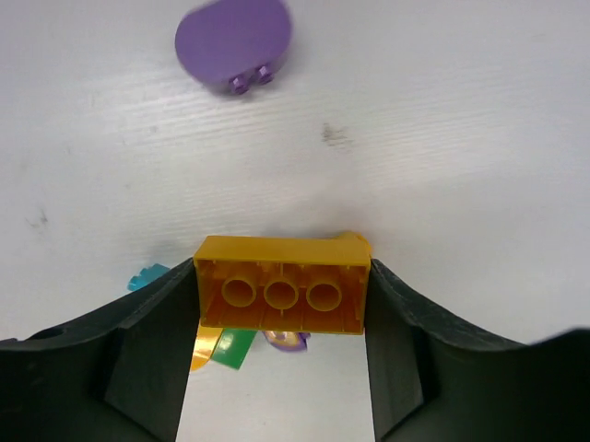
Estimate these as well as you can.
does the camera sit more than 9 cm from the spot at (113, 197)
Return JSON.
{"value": true}
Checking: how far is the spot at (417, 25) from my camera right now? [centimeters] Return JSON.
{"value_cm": 21.0}
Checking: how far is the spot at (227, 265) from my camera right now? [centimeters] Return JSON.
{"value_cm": 13.2}
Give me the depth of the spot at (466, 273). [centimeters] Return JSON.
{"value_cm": 24.1}
